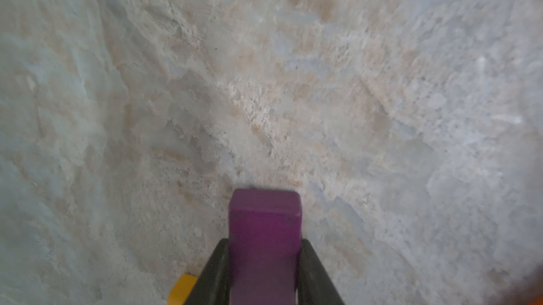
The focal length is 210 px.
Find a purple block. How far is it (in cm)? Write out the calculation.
Position in the image: (266, 213)
Edge pixels: (229, 247), (300, 247)
Span in the image = 300 - 229 = 71 px
True span ≈ 2.8 cm
Depth = focal length × true span / span in the image = 210 × 2.8 / 71 = 8.3 cm
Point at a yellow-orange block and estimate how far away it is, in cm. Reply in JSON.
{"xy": [182, 288], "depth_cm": 10.9}
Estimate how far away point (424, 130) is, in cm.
7.3
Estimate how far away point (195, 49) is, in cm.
8.6
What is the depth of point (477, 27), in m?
0.06
